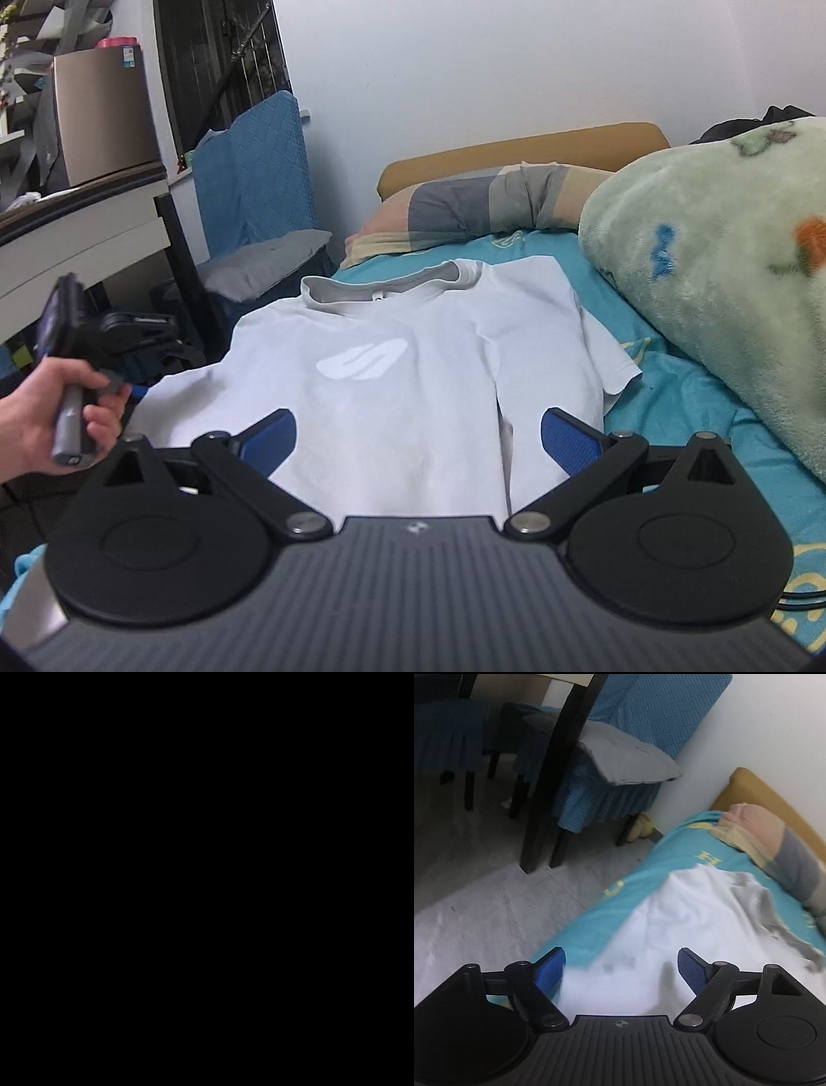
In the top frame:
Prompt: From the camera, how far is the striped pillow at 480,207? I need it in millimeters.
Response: ~708mm

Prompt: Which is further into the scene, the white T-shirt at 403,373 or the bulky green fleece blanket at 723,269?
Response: the white T-shirt

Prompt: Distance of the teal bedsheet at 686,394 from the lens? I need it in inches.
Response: ~10.4in

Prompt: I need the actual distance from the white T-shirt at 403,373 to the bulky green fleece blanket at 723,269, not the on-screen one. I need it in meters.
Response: ~0.281m

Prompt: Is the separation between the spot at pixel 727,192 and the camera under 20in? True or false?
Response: true

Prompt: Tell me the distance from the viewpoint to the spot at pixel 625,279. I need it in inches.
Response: ~14.1in

